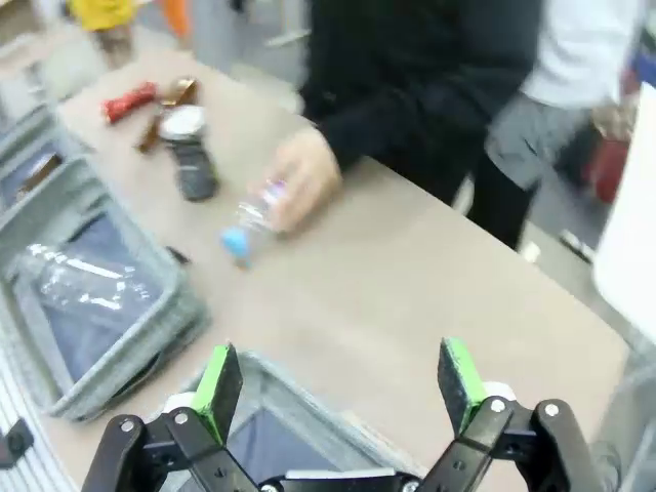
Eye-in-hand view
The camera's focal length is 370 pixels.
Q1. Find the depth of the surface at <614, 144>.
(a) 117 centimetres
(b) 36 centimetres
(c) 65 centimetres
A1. a

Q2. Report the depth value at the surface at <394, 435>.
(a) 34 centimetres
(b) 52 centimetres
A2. a

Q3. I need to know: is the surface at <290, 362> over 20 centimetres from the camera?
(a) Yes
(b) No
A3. a

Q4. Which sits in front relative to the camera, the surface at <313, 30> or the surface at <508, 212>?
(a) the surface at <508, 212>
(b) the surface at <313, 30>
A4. b

